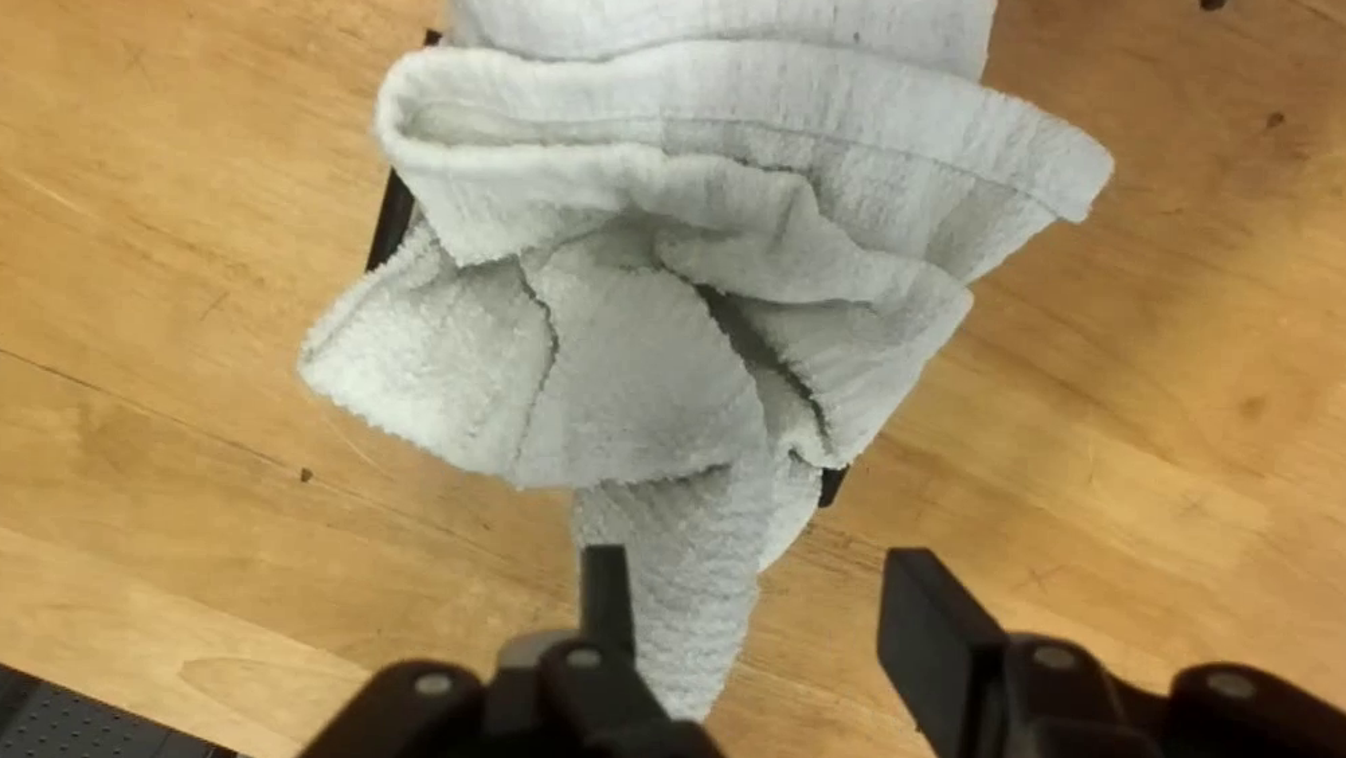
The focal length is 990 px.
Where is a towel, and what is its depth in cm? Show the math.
Position in the image: (645, 278)
Opposite edges: (431, 44), (902, 401)
Apparent span = sqrt((902 - 431)^2 + (401 - 44)^2) = 591 px
True span ≈ 13.1 cm
Distance = focal length * true span / apparent span = 990 * 13.1 / 591 = 21.9 cm
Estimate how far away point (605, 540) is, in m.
0.22
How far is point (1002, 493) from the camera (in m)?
0.40
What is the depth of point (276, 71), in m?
0.35
